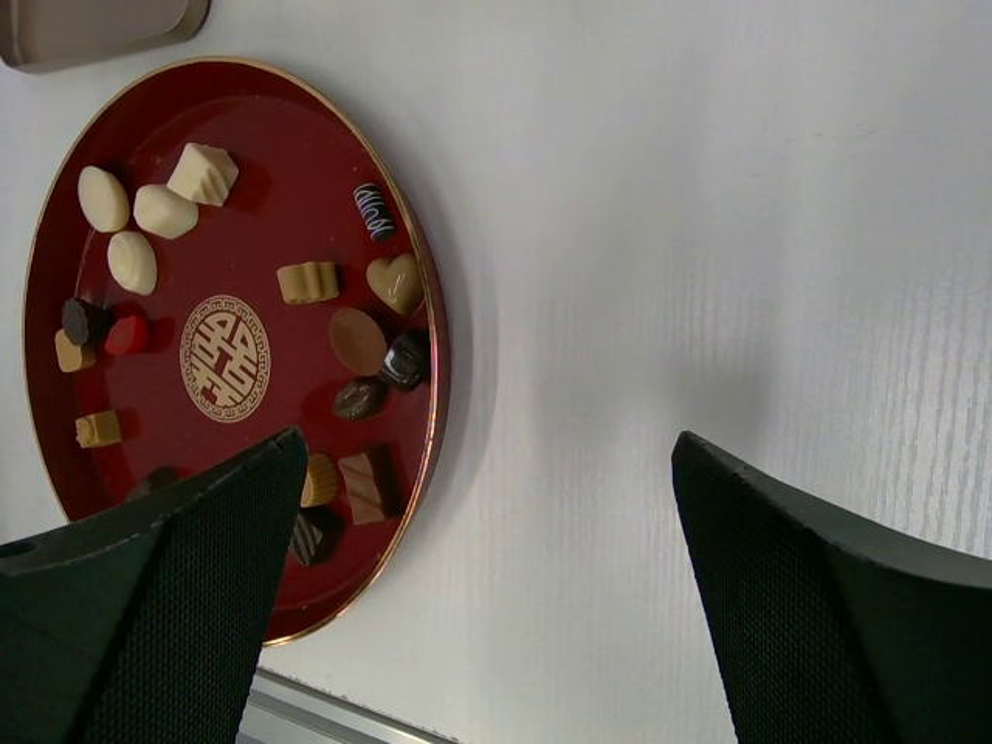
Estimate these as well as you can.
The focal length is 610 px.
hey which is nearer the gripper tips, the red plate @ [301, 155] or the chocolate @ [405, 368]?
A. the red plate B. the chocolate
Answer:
B
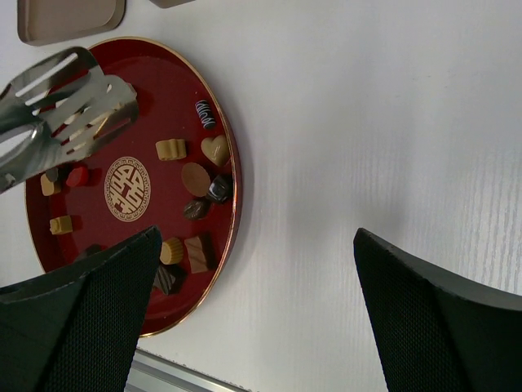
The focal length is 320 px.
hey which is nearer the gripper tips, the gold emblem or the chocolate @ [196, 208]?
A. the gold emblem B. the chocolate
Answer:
B
